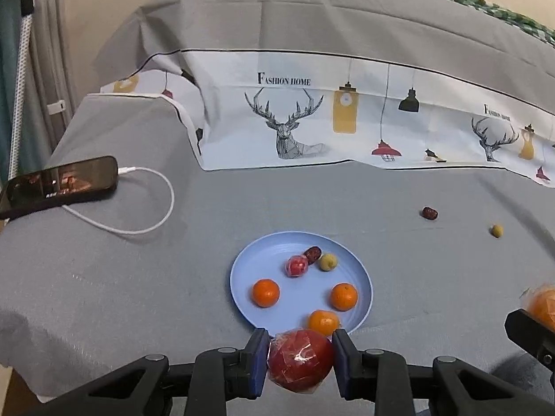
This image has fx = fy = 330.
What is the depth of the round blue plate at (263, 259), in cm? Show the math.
Physical size ~ 19.8 cm
Edge pixels: (230, 285), (370, 280)
Apparent size = sqrt((370 - 230)**2 + (285 - 280)**2) = 140 px
Depth = focal length * physical size / apparent size = 330 * 19.8 / 140 = 46.7 cm
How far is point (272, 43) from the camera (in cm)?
63.8
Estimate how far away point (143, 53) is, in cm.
60.9
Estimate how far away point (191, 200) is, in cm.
53.7
